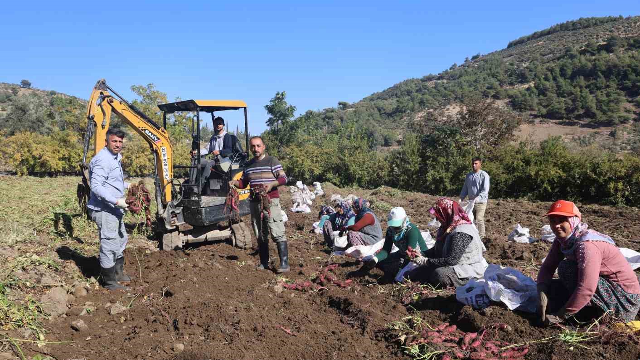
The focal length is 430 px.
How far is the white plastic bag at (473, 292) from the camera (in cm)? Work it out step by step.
Edge pixels: (455, 298), (489, 298)
True span ≈ 33.2 cm
Span in the image = 489 - 455 = 34 px
Distance = focal length × true span / span in the image = 430 × 33.2 / 34 = 419.9 cm
